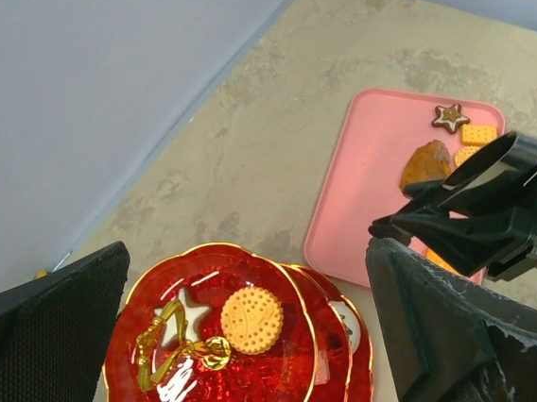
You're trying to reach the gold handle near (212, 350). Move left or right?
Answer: Pretty sure it's left.
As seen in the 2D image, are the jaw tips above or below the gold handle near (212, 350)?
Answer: The jaw tips appear above the gold handle near (212, 350) in the 2D image.
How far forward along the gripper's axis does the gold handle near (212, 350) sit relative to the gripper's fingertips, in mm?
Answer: About 25 millimeters.
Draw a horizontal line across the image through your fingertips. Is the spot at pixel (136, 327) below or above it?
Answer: The spot at pixel (136, 327) appears below the fingertips in the image.
